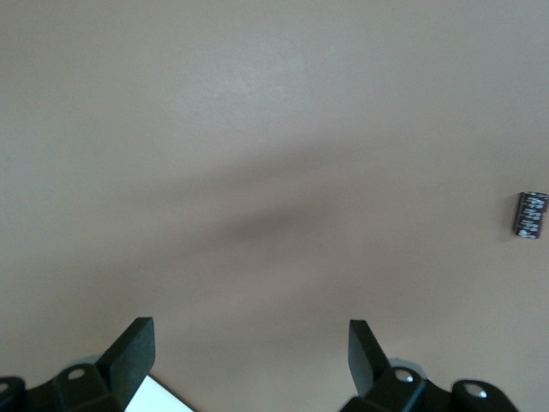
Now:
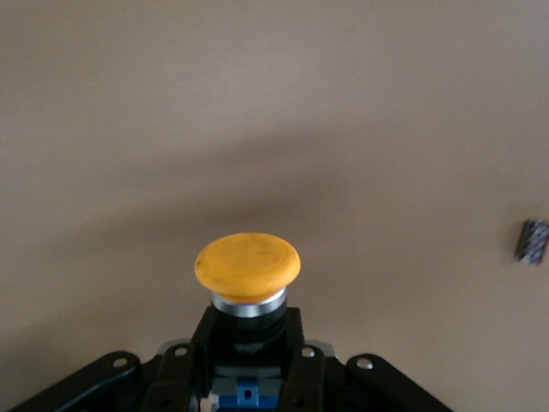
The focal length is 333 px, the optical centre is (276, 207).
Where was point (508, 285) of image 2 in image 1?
[507, 263]
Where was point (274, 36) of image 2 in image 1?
[241, 15]
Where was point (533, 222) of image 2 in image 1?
[528, 194]
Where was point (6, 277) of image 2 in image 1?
out of view
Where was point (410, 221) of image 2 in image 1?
[397, 199]
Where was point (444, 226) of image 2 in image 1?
[433, 202]
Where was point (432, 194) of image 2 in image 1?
[418, 169]
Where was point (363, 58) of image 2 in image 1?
[334, 32]
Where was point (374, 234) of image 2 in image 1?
[360, 215]
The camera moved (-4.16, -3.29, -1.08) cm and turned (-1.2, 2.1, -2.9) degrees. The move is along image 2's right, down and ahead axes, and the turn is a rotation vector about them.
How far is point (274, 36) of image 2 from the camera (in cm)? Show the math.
In image 1: (241, 15)
Lens distortion: small
With the camera's turn undone = (241, 15) rotated by (1.2, -2.1, 2.9) degrees = (238, 3)
Shift in x = 238 − 274 = -36 px
Pixels from centre = 238 − 276 = -38 px
Depth = (focal length × move right − pixels from centre × move ahead) ÷ shift = (333 × (-4.16) − (-38) × (-1.08)) ÷ (-36) = (-1385.28 − 41.04) ÷ (-36) = -1426.32 ÷ (-36) = 39.6 cm
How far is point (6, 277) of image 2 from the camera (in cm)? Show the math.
In image 1: out of view, so can't triangulate
Depth by eye ≈ 46.2 cm
